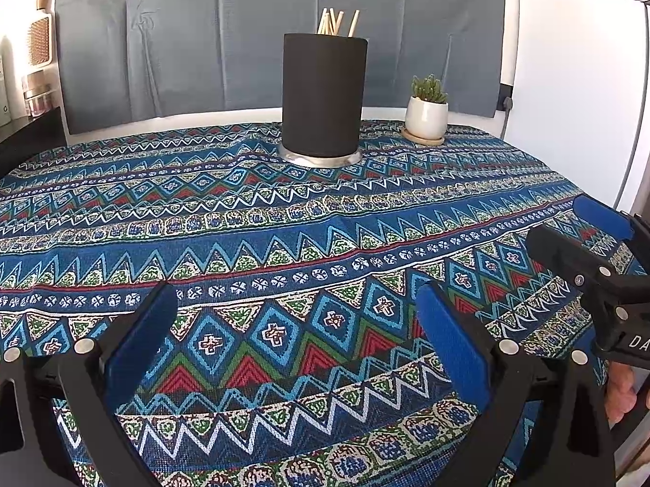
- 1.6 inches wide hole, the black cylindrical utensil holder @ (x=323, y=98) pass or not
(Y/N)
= N.
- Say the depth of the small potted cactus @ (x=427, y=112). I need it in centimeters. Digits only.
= 45.6
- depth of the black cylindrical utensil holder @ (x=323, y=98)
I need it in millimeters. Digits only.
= 335
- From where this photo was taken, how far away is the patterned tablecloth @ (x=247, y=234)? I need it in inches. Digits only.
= 9.6
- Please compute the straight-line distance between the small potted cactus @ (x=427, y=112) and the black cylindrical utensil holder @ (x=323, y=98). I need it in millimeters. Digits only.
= 230
